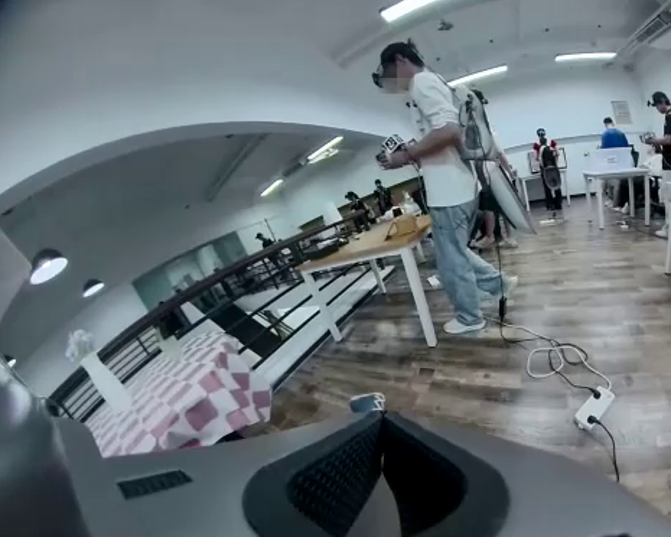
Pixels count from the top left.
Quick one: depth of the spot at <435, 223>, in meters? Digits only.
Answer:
1.118
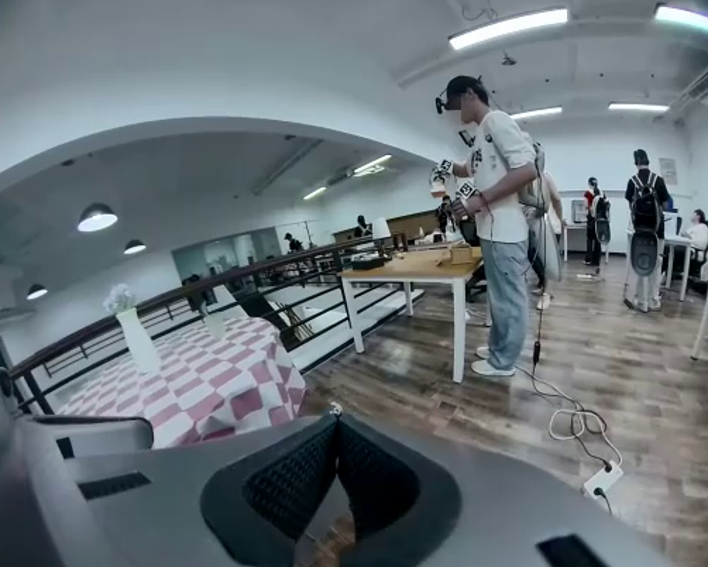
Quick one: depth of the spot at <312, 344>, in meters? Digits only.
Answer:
1.929
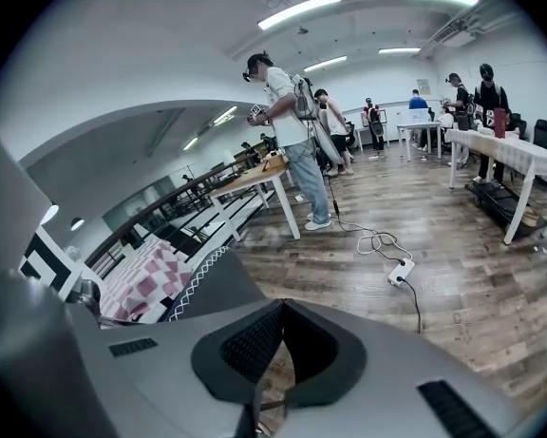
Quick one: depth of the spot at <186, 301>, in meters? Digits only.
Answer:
0.129
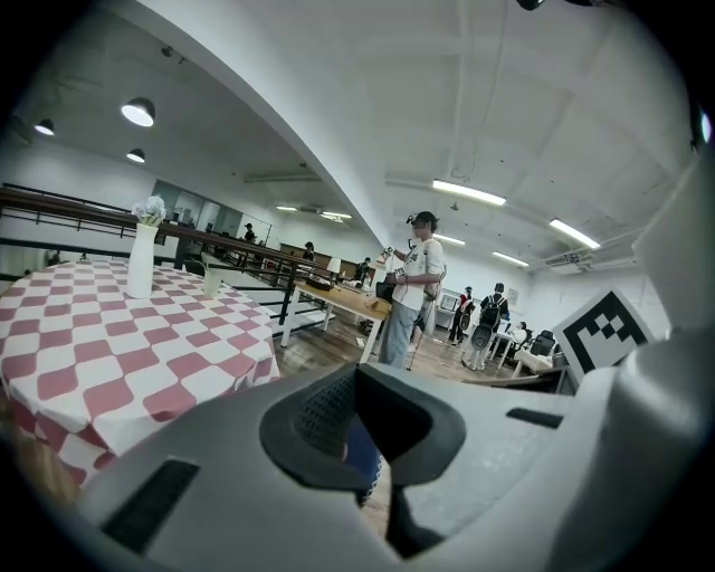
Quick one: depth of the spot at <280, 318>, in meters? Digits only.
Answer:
2.012
